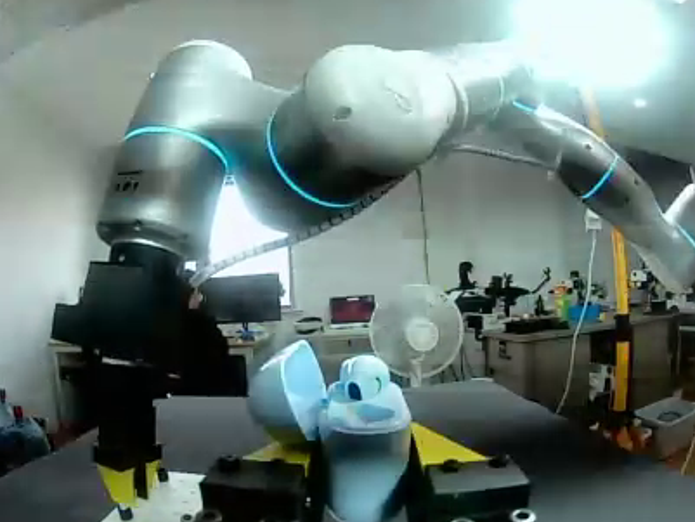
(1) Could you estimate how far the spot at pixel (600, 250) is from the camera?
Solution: Roughly 2630 mm
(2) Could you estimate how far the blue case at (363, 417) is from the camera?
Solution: Roughly 102 mm
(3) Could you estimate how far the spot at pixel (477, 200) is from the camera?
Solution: Roughly 2751 mm
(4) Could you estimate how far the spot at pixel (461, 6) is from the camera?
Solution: Roughly 1702 mm
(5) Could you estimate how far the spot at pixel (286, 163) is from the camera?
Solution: Roughly 244 mm
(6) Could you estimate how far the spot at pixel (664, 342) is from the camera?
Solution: Roughly 1367 mm
